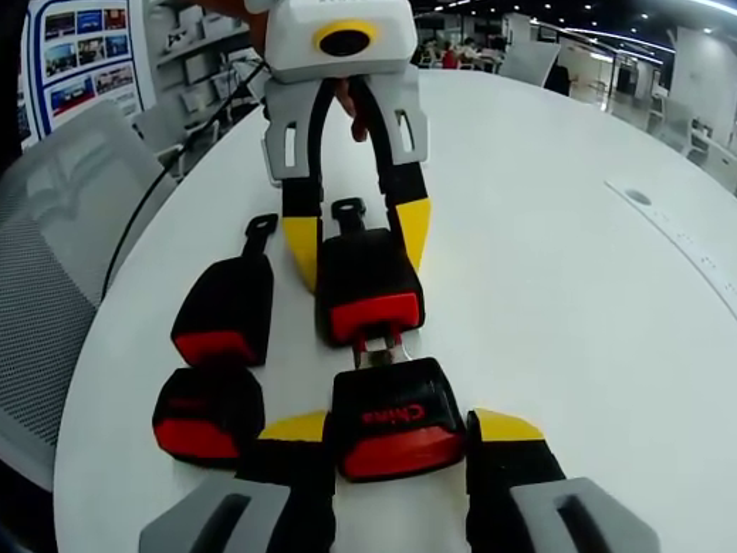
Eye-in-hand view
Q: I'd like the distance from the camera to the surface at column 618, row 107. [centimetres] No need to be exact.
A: 319
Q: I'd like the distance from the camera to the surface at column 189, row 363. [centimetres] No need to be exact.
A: 14
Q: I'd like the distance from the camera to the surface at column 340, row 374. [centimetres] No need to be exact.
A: 12
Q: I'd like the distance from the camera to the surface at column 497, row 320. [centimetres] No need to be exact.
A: 15
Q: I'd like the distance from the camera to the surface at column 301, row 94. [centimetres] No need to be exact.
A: 15
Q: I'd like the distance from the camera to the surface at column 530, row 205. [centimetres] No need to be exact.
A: 24
